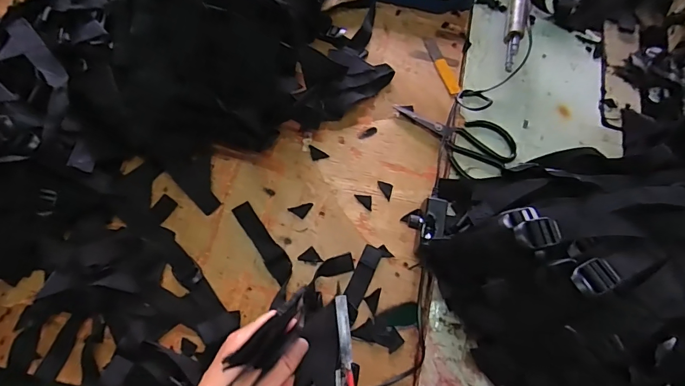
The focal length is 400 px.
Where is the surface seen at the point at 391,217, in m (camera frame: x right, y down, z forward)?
(0.068, 0.034, 0.555)

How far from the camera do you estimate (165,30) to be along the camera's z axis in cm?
49.4

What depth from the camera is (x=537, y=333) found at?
400mm

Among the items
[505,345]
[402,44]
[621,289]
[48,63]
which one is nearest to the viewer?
[621,289]

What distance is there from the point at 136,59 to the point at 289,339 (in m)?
0.389

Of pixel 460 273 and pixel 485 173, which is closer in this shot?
pixel 460 273

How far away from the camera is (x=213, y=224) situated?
546mm

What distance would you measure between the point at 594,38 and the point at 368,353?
0.594 metres

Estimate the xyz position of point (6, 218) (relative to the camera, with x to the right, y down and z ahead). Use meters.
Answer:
(-0.439, 0.033, 0.524)

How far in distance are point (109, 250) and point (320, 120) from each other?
1.075ft

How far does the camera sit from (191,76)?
502 mm

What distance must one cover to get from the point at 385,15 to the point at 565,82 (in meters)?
0.298

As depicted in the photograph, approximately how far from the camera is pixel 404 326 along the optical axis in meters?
0.513

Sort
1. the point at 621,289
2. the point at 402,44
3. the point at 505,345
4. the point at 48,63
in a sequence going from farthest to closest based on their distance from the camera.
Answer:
the point at 402,44 > the point at 48,63 > the point at 505,345 > the point at 621,289

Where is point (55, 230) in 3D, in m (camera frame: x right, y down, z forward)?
(-0.363, 0.047, 0.507)

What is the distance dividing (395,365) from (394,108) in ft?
1.166

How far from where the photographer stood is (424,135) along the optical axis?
1.927ft

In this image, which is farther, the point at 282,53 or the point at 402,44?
the point at 402,44

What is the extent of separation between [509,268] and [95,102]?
53.0cm

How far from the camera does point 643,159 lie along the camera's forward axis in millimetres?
504

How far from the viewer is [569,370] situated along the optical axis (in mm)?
409

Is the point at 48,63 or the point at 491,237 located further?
the point at 48,63

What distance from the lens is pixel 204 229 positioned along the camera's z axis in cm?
54.6
